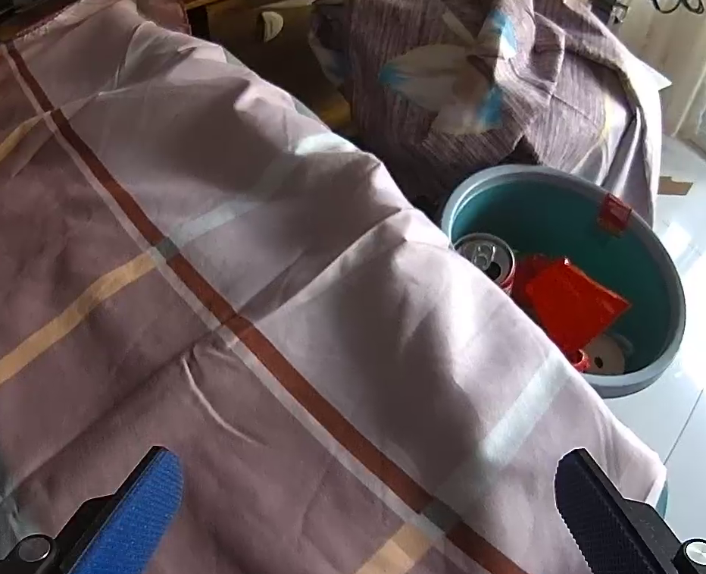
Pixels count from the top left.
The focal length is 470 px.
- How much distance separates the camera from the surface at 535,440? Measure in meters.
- The distance between the lens and the surface at 535,440 is 0.190 meters.
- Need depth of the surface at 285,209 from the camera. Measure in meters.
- The distance from the camera to the surface at 285,209 is 0.273 meters.
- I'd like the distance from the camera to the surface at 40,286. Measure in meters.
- Looking through the camera, the surface at 40,286 is about 0.235 meters away.
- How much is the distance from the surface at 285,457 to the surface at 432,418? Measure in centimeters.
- As the crow flies, the surface at 285,457 to the surface at 432,418 is 6.6 centimeters.
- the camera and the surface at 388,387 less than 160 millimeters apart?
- no
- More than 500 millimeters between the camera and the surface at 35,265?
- no
